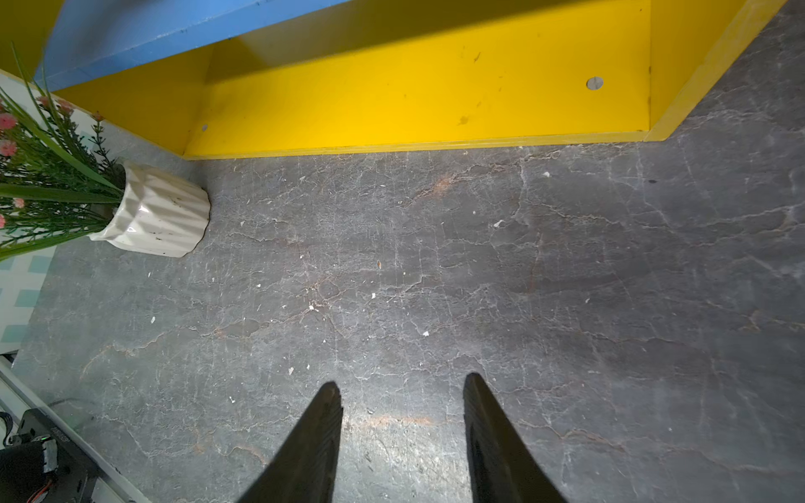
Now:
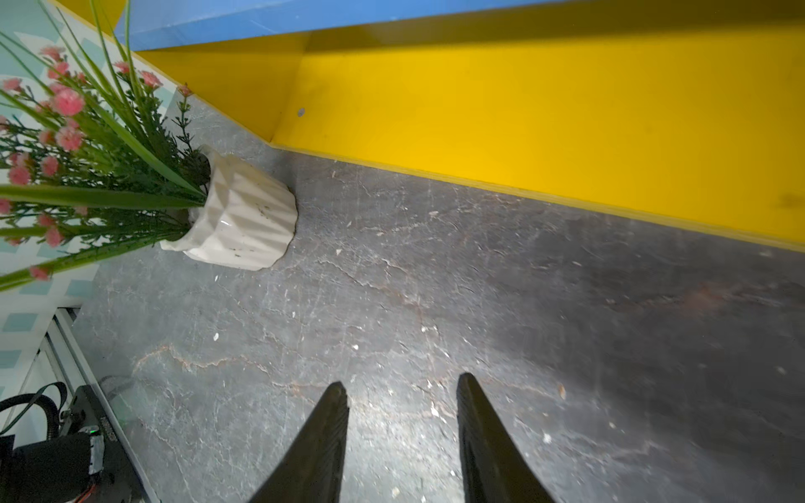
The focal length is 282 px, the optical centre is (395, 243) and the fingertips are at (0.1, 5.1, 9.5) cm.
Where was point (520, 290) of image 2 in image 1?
[354, 212]
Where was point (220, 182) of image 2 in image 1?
[133, 180]
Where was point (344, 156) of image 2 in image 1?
[240, 153]
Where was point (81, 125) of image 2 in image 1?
[15, 137]
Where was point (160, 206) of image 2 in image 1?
[85, 201]
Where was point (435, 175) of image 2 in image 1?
[299, 151]
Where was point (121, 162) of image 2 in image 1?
[48, 164]
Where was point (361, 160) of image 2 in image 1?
[252, 153]
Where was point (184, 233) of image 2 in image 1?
[108, 223]
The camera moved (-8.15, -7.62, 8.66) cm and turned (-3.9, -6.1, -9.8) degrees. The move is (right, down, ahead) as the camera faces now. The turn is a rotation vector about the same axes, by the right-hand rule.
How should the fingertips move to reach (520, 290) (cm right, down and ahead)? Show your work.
In image 1: (354, 212)
Lens distortion: small
Corrected for the turn = (354, 212) rotated by (3.9, 6.1, 9.8) degrees = (391, 189)
Shift in x = 391 − 520 = -129 px
Pixels from centre = 391 − 395 = -4 px
Depth = (focal length × move right − pixels from centre × move ahead) ÷ shift = (282 × (-8.15) − (-4) × 8.66) ÷ (-129) = (-2298.3 − (-34.64)) ÷ (-129) = -2263.66 ÷ (-129) = 17.5 cm
Right of the camera ≈ 7.8 cm
Down from the camera ≈ 2.7 cm
Offset = (right, down, depth) − fingertips = (7.8, 2.7, 17.5) − (0.1, 5.1, 9.5) = (7.7, -2.4, 8.0) cm
Between the fingers? no
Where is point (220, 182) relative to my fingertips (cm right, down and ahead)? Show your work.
In image 1: (133, 180)
Lens distortion: small
Corrected for the turn = (133, 180) rotated by (3.9, 6.1, 9.8) degrees = (194, 127)
Shift in y = 127 − 182 = -55 px
Pixels from centre = 127 − 243 = -116 px
Depth = (focal length × move down − pixels from centre × move ahead) ÷ shift = (282 × (-7.62) − (-116) × 8.66) ÷ (-55) = (-2148.84 − (-1004.56)) ÷ (-55) = -1144.28 ÷ (-55) = 20.8 cm
Right of the camera ≈ -12.9 cm
Down from the camera ≈ -4.2 cm
Offset = (right, down, depth) − fingertips = (-12.9, -4.2, 20.8) − (0.1, 5.1, 9.5) = (-13.0, -9.3, 11.3) cm
Between the fingers? no
